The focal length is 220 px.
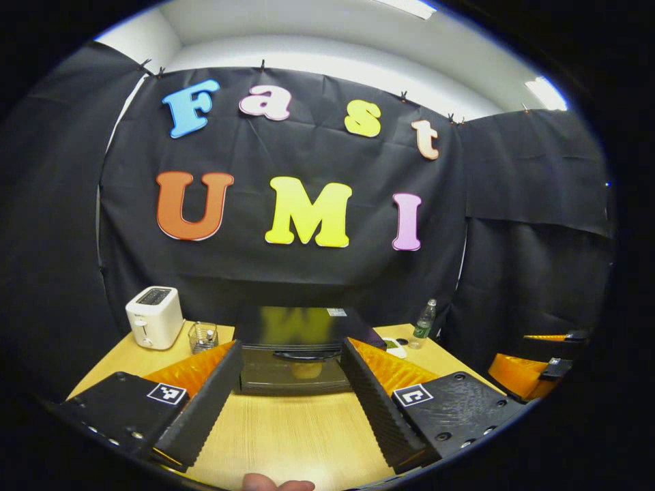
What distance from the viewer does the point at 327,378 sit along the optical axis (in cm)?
41.3

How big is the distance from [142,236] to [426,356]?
1.161m

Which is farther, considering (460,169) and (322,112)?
(460,169)

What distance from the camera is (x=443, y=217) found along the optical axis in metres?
1.021

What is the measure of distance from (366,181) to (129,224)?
1.006 meters

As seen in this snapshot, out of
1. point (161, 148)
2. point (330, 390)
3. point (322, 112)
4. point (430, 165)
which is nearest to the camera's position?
point (330, 390)

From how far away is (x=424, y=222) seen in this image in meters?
0.991

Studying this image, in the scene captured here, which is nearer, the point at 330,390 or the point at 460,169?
the point at 330,390

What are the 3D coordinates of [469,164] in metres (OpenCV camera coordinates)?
(0.875, -0.546, 1.024)

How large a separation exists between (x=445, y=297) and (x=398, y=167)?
0.804 metres

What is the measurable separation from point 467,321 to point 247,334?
110.4 centimetres

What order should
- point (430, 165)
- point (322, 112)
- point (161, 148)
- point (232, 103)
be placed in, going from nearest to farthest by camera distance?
point (161, 148), point (232, 103), point (322, 112), point (430, 165)

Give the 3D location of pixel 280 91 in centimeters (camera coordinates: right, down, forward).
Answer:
(-18.8, -83.1, 76.4)

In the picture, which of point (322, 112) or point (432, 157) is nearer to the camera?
point (322, 112)

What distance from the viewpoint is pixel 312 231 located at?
2.828 feet

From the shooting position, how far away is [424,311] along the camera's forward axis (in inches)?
26.44

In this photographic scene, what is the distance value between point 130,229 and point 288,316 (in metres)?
0.720

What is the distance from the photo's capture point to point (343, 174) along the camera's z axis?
2.897 ft

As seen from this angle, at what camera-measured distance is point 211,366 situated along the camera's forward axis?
0.090m

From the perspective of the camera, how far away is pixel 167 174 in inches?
25.55

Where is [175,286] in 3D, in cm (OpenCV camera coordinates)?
(-59.1, 18.0, 68.8)

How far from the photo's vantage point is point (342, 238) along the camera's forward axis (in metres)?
0.891

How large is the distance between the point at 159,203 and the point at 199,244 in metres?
0.258
